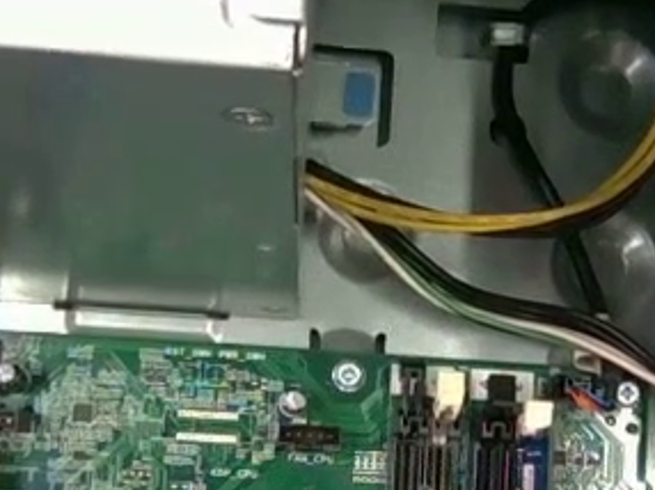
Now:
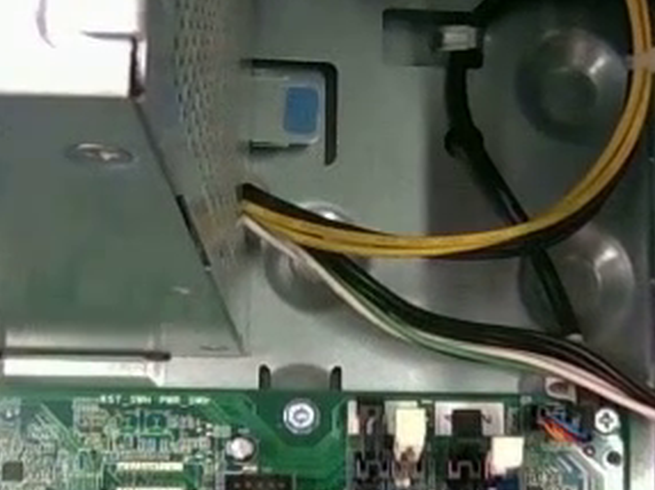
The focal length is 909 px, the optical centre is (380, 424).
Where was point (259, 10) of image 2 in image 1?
[325, 0]
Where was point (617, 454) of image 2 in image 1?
[635, 426]
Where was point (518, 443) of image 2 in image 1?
[548, 406]
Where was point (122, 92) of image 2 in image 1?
[286, 66]
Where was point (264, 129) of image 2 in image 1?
[324, 110]
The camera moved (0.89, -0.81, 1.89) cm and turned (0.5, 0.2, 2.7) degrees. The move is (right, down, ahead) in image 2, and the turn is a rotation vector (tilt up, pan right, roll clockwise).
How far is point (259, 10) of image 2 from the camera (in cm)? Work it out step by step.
Same point in image 1: (325, 0)
Lens distortion: small
Without the rotation = (325, 0) rotated by (-0.5, -0.2, -2.7) degrees = (302, 13)
Shift in x = 302 - 259 = 43 px
Pixels from centre = 302 - 380 = -78 px
Depth = (focal length · move right - pixels from centre · move ahead) / shift = (909 · 0.89 - (-78) · 1.89) / 43 = (809.01 - (-147.42)) / 43 = 956.43 / 43 = 22.2 cm
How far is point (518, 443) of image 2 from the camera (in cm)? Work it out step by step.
Same point in image 1: (548, 406)
Lens distortion: small
Without the rotation = (548, 406) rotated by (-0.5, -0.2, -2.7) degrees = (544, 406)
Shift in y = 406 - 443 = -37 px
Pixels from centre = 406 - 424 = -18 px
Depth = (focal length · move down - pixels from centre · move ahead) / shift = (909 · (-0.81) - (-18) · 1.89) / (-37) = (-736.29 - (-34.02)) / (-37) = -702.27 / (-37) = 19.0 cm
